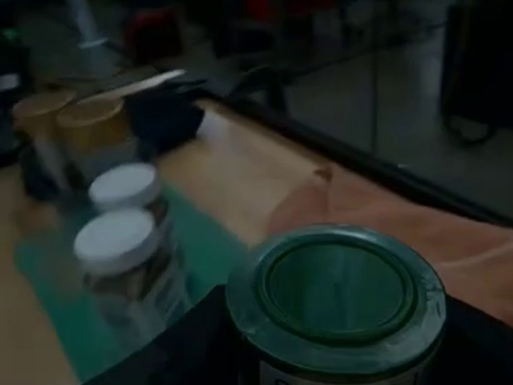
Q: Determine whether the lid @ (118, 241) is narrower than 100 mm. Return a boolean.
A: true
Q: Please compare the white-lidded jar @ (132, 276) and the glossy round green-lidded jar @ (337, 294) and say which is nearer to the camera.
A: glossy round green-lidded jar
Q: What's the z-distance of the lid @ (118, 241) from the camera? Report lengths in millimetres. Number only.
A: 242
